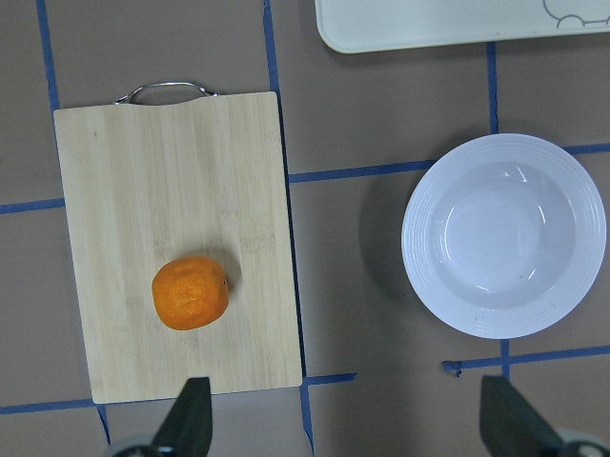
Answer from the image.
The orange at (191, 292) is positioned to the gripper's left.
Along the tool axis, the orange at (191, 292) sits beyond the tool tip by 27.1 cm.
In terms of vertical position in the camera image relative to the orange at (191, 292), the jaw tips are further down.
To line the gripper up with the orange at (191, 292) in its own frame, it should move 12.7 cm to the left and 3.3 cm down.
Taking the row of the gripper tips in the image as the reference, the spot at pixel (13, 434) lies below it.
